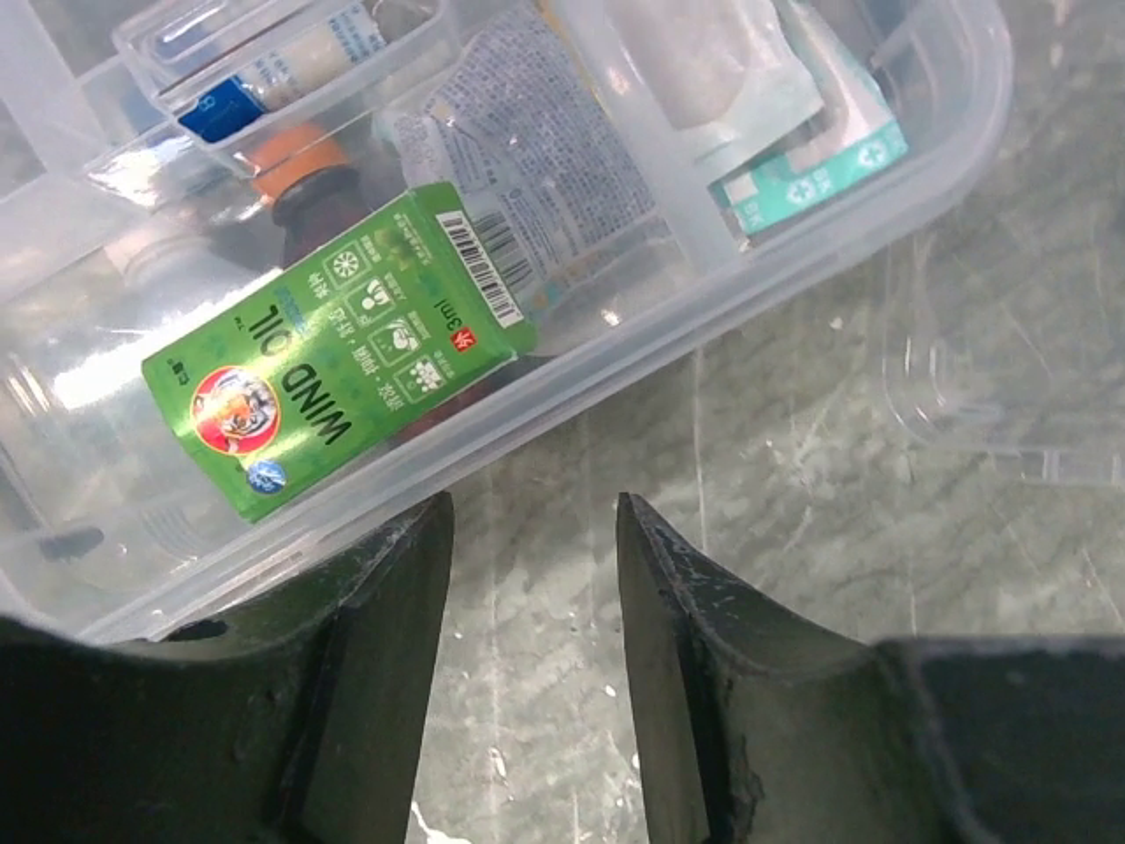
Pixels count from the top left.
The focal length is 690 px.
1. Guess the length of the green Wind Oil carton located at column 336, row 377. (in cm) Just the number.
8.8
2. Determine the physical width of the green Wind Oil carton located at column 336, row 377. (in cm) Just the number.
4.7
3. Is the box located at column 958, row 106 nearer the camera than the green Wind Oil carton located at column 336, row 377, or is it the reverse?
green Wind Oil carton
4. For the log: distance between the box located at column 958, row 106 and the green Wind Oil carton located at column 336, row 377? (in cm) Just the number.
22.3
